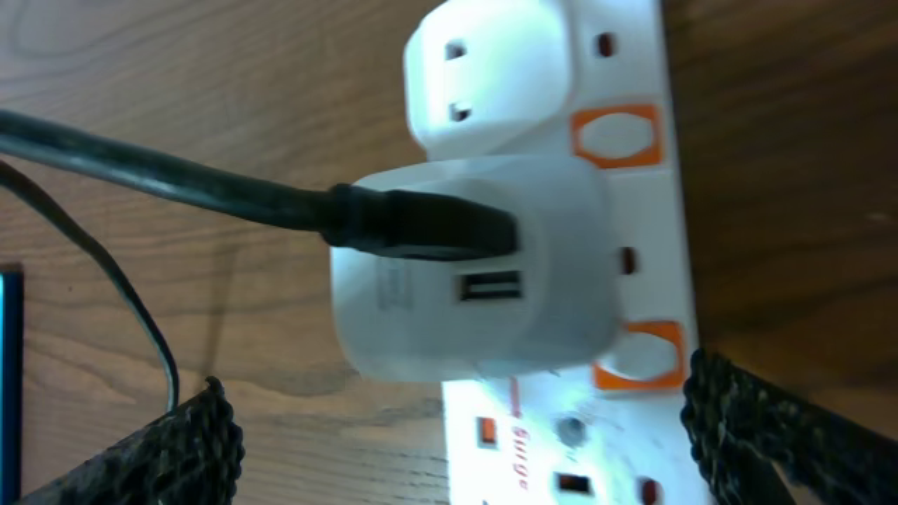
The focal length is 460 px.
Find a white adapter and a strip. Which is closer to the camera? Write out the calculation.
White adapter: pixel (477, 286), depth ≈ 9.1 cm
Strip: pixel (463, 449), depth ≈ 12.8 cm
Comparison: 9.1 < 12.8
Closer to the camera: white adapter
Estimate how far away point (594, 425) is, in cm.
11.2
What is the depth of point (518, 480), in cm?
11.9
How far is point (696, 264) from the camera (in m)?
0.12
